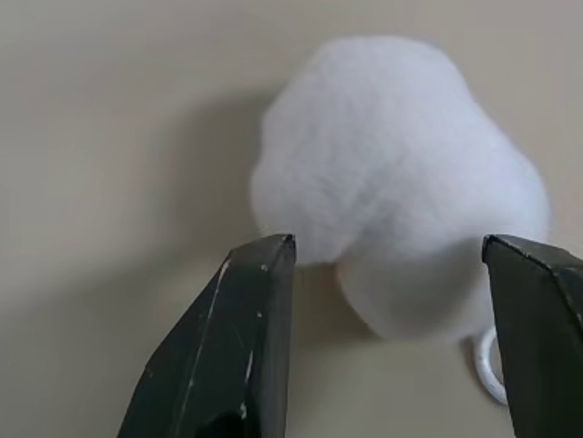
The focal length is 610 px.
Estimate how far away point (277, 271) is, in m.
0.08
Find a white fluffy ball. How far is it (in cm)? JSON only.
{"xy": [390, 179], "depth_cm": 10.5}
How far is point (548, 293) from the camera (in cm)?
7.9
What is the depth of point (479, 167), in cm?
11.2
